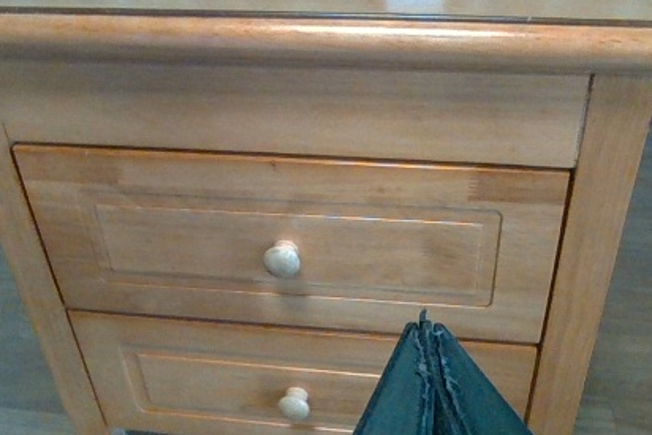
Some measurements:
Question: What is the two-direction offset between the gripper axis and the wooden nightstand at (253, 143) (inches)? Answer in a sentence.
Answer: In the gripper's own frame, pointing the fingers straight at the wooden nightstand at (253, 143) calls for a shift of 3.0 inches to the left and 4.1 inches down.

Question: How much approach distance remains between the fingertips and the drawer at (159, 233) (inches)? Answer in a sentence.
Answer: The gripper's remaining advance to be level with the drawer at (159, 233) is 11.9 inches.

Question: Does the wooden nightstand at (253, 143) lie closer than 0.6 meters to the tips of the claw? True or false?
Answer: True

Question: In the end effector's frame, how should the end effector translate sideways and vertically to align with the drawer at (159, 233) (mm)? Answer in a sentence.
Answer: Aligning the claw with the drawer at (159, 233) in the gripper's frame takes 152 millimeters to the left and 179 millimeters down.

